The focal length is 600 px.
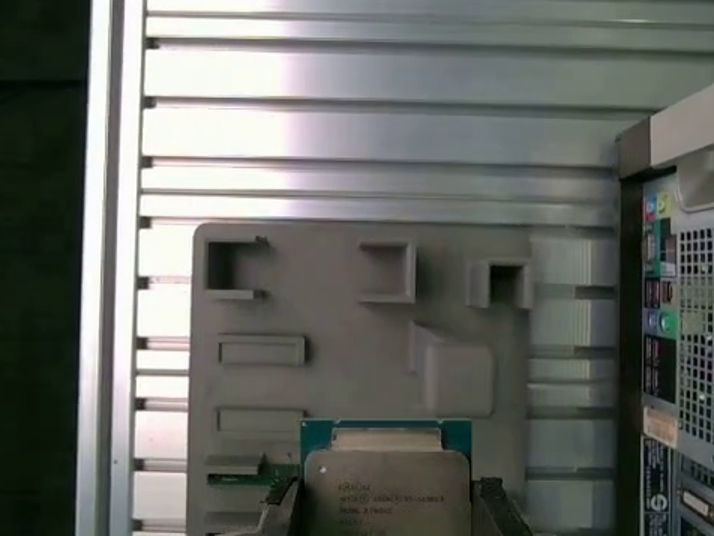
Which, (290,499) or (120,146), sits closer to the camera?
(290,499)

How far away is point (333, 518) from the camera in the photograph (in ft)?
0.500

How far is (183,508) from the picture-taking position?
386mm

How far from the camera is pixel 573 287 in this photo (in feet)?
1.286

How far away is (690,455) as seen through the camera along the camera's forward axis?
32.0 centimetres

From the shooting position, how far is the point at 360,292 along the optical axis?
38.4 cm

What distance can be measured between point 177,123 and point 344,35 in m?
0.125

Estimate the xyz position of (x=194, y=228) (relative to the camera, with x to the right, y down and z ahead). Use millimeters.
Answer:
(-107, -26, 391)

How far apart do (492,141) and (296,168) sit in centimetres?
13.1

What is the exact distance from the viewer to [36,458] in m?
1.206

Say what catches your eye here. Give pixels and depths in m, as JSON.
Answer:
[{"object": "cpu", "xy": [383, 521], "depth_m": 0.152}]

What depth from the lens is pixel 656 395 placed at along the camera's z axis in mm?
357

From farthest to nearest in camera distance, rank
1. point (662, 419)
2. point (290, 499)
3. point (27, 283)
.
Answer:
point (27, 283) > point (662, 419) > point (290, 499)

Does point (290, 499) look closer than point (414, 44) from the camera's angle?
Yes

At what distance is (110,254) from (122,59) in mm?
130

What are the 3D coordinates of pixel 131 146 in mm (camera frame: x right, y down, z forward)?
(-149, -80, 390)

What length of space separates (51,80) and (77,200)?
0.247 metres

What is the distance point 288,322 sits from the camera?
0.384 metres
